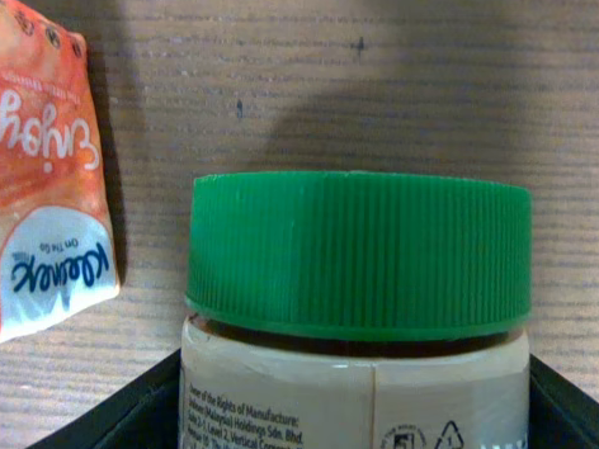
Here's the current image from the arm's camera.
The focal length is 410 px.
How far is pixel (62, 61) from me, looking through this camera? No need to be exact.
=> Around 0.10 m.
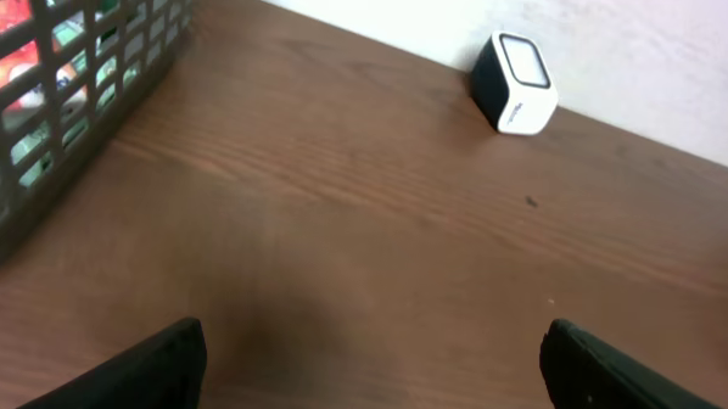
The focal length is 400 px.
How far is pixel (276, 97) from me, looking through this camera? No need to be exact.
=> Around 0.42 m.
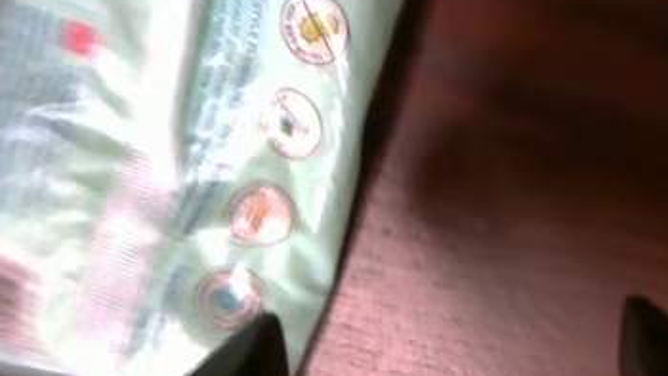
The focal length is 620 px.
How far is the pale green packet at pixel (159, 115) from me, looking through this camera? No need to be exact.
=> Around 0.12 m.
